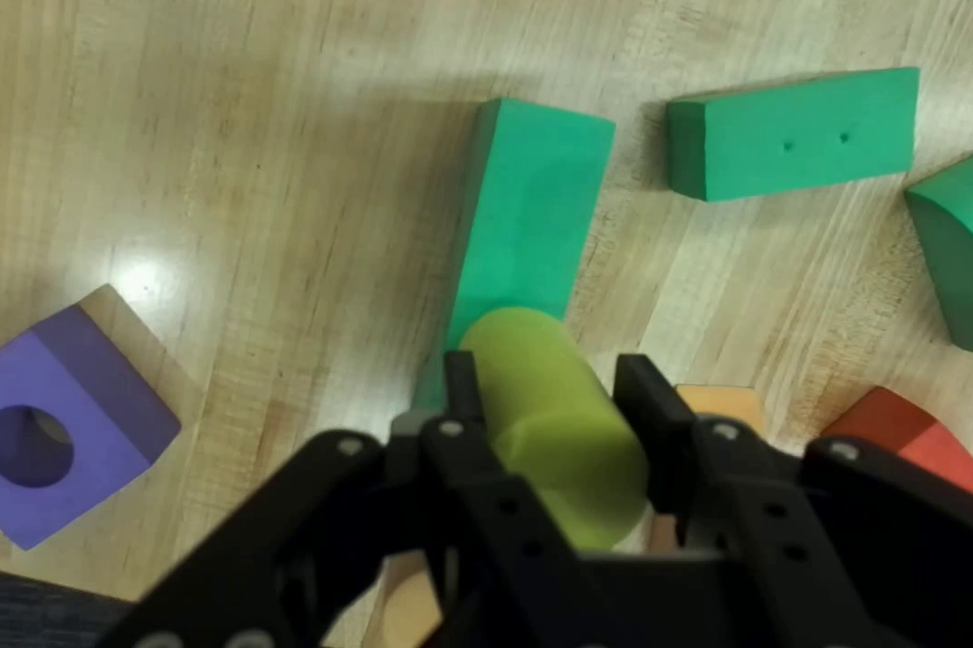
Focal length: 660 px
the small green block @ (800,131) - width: 0.038 m.
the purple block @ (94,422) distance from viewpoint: 0.271 m.
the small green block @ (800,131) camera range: 0.240 m.
